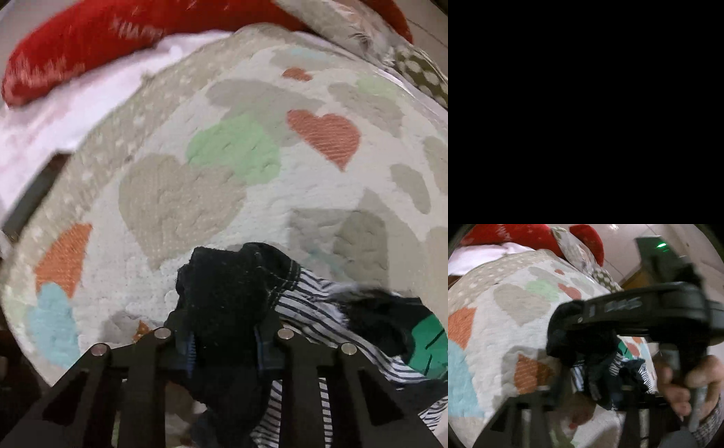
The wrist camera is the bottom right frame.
**Question:** Find the distance between point <634, 350> and the camera. I need it in cm. Round it. Just the number.
**Answer:** 38

**Question:** distance from point <534, 291> to point <634, 350> (cm)? Round it. Just the number.
**Answer:** 39

**Question:** farther from camera: point <534, 291> or point <564, 420>?
**Answer:** point <534, 291>

